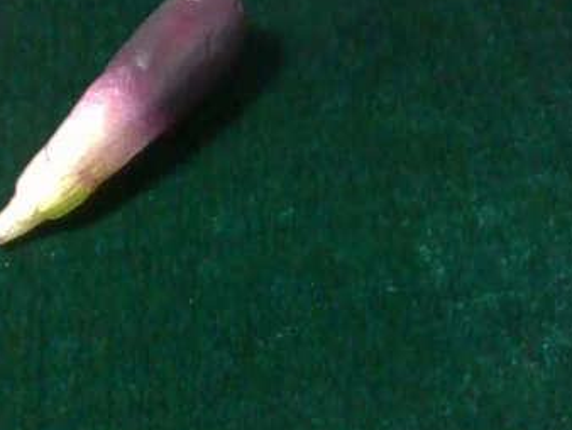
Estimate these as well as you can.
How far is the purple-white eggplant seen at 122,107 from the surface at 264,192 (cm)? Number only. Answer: 7.7
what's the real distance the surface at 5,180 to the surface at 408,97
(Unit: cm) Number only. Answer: 20.4
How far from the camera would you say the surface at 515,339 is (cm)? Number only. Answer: 43.8
